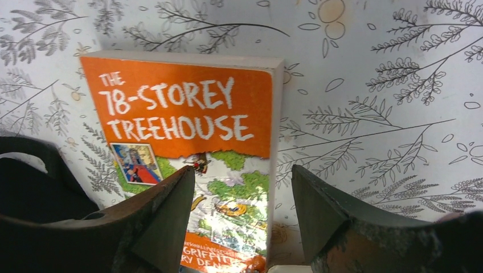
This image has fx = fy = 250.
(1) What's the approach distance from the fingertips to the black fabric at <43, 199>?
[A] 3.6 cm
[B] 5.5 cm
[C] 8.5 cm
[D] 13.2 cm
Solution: [A]
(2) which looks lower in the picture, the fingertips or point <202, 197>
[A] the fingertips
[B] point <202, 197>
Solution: [B]
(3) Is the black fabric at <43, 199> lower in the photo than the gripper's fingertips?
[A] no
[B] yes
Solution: [B]
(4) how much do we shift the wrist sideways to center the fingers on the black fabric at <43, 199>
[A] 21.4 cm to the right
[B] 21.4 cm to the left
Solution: [B]
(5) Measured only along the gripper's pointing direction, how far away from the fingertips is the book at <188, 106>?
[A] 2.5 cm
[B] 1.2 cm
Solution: [A]
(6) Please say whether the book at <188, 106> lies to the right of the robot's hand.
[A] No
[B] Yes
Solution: [A]
